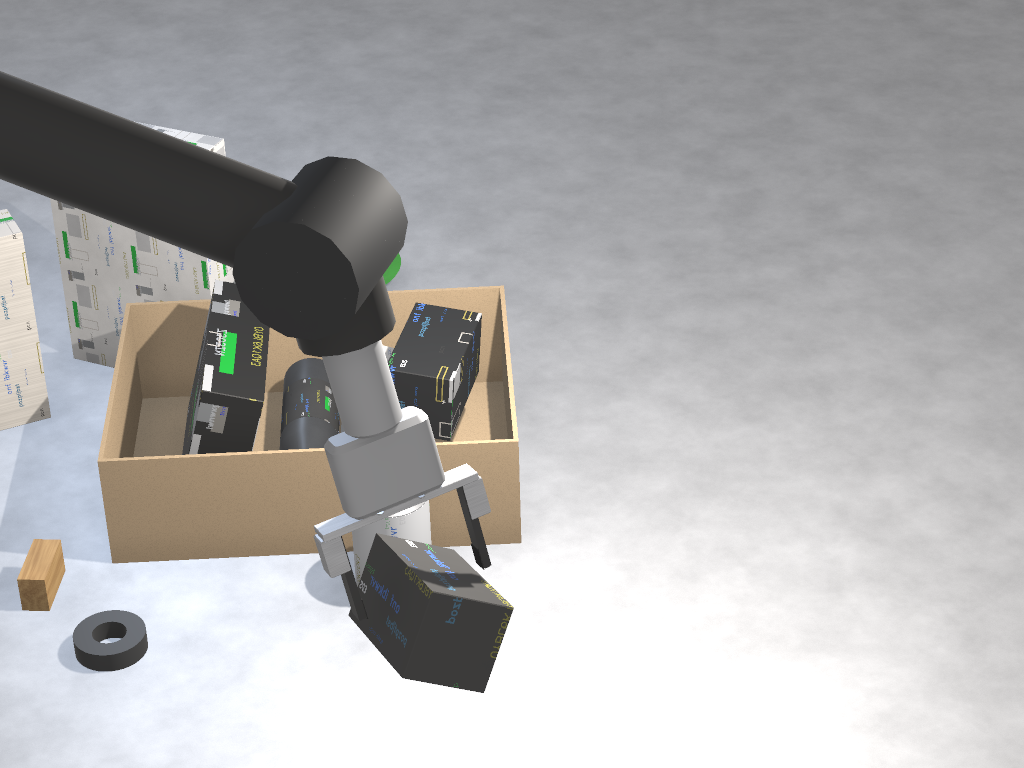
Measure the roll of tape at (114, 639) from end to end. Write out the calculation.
Real size ≈ 6.6 cm
Edges: (74, 646), (146, 635)
Size in the image = √((146 − 74)² + (646 − 635)²) = 73 px
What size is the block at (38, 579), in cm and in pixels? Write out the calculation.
Real size ≈ 7.3 cm
Edges: (27, 610), (54, 540)
Size in the image = √((54 − 27)² + (610 − 540)²) = 75 px
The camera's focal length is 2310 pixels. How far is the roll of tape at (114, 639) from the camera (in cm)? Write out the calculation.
Distance from the camera = focal length × real size / size in the image = 2310 × 6.6 / 73 = 208.8 cm
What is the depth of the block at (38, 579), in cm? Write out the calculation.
Distance from the camera = focal length × real size / size in the image = 2310 × 7.3 / 75 = 224.8 cm
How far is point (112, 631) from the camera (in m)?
2.15
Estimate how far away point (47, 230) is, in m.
2.85
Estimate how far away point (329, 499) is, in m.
2.23
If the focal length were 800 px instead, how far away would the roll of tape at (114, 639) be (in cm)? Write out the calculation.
Distance from the camera = focal length × real size / size in the image = 800 × 6.6 / 73 = 72.3 cm
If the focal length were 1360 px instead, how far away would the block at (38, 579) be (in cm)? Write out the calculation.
Distance from the camera = focal length × real size / size in the image = 1360 × 7.3 / 75 = 132.4 cm
